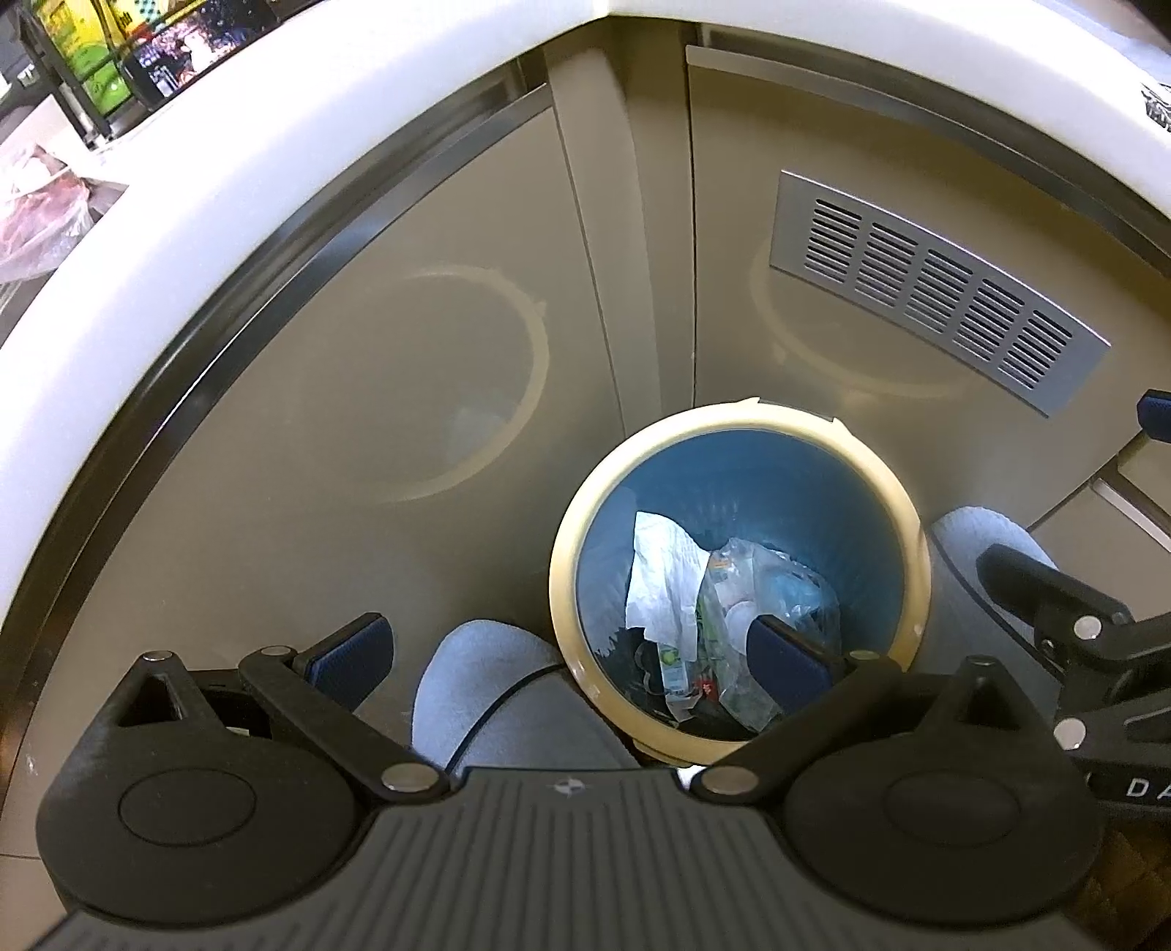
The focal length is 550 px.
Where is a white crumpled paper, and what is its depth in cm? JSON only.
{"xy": [662, 577], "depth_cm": 53.4}
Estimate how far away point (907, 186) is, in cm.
22.5
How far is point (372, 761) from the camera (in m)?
0.061
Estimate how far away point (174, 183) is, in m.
0.132
